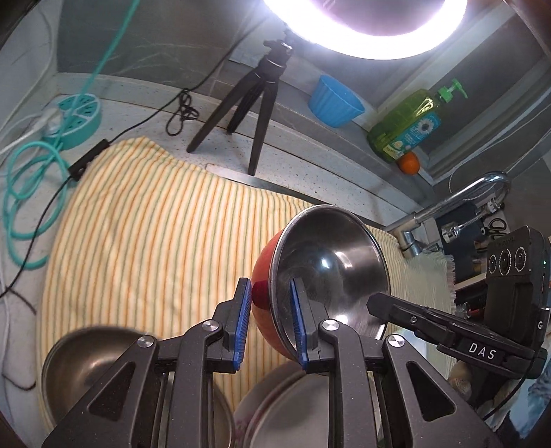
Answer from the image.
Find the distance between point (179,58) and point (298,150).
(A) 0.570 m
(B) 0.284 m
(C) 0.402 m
B
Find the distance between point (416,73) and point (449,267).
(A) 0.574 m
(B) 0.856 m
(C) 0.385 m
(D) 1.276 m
A
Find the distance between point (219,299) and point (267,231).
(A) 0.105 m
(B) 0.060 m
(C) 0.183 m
A
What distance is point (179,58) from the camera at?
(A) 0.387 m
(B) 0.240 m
B
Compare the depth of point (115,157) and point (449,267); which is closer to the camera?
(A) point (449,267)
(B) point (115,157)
B
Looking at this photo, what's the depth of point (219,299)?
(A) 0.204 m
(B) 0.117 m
A
